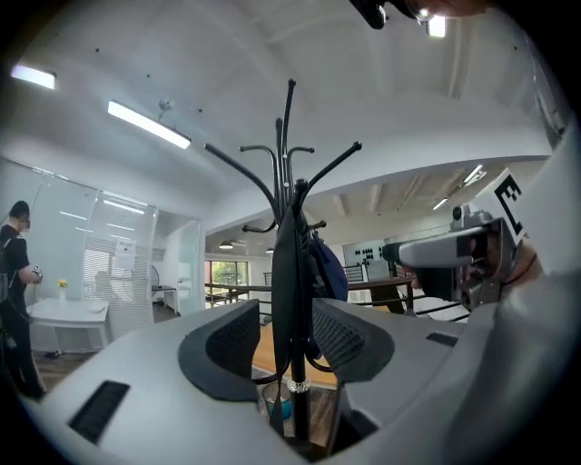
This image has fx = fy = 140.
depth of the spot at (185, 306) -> about 2.37 meters
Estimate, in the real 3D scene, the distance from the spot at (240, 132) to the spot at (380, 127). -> about 2.27 meters
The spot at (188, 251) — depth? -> about 2.51 meters
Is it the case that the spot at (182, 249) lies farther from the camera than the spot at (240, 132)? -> yes
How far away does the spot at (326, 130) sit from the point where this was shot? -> about 1.80 meters
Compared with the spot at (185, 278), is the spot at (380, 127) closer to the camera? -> yes
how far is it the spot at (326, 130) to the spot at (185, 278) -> about 3.88 meters
